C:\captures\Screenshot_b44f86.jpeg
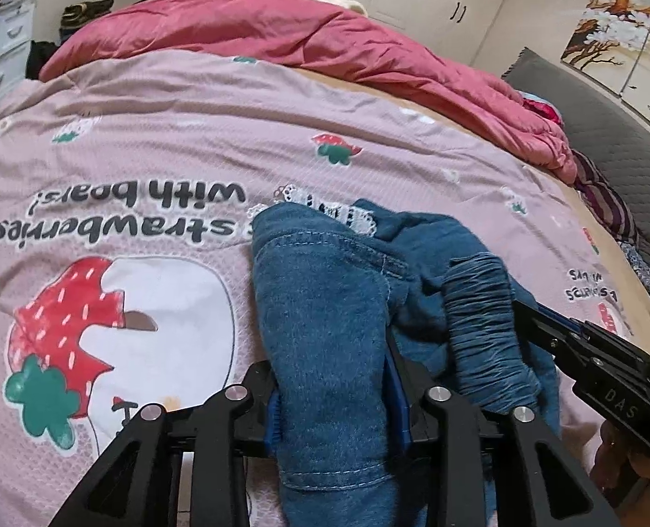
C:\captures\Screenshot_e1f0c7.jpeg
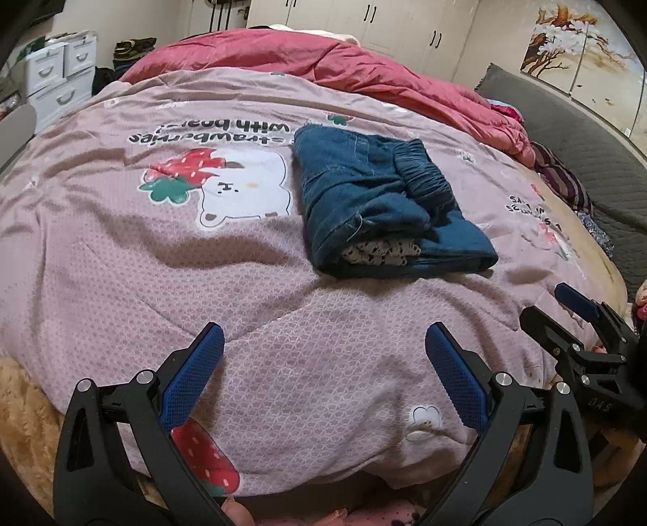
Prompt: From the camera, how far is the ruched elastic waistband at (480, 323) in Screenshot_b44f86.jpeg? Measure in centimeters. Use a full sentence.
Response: The ruched elastic waistband at (480, 323) in Screenshot_b44f86.jpeg has a depth from the camera of 11.3 centimeters.

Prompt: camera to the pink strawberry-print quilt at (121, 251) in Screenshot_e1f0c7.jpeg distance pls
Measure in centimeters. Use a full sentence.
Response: The distance from the camera to the pink strawberry-print quilt at (121, 251) in Screenshot_e1f0c7.jpeg comes out to 13.2 centimeters.

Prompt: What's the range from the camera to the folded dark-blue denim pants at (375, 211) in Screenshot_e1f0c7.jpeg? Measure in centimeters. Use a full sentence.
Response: The distance between the lens and the folded dark-blue denim pants at (375, 211) in Screenshot_e1f0c7.jpeg is 13.9 centimeters.

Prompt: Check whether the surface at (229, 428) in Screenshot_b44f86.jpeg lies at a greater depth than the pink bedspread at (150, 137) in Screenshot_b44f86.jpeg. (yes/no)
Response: no

